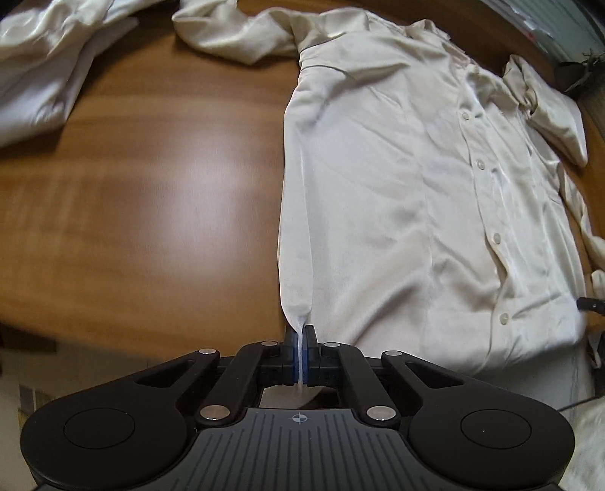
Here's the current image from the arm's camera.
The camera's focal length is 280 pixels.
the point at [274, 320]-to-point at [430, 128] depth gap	54 mm
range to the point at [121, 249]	167 mm
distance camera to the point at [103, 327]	153 mm
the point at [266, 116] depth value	218 mm
